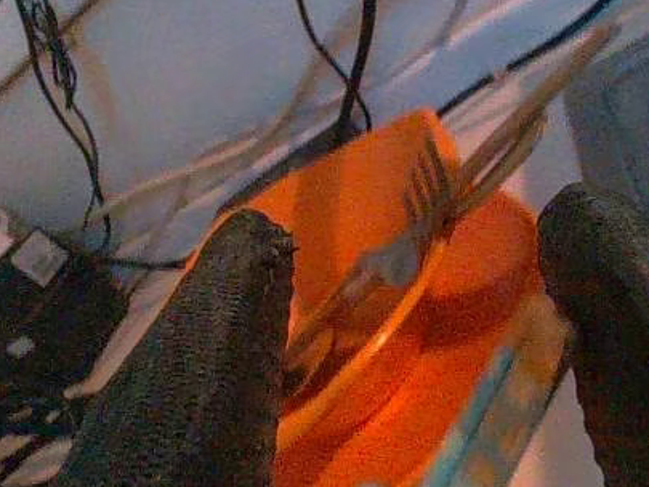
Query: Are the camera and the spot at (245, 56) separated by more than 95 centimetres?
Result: No
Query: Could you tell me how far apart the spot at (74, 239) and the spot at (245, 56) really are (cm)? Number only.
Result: 24.4
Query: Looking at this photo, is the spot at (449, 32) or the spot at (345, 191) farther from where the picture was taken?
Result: spot at (449, 32)
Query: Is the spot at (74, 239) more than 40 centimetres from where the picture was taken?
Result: Yes
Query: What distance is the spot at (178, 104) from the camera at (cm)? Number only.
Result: 47.7
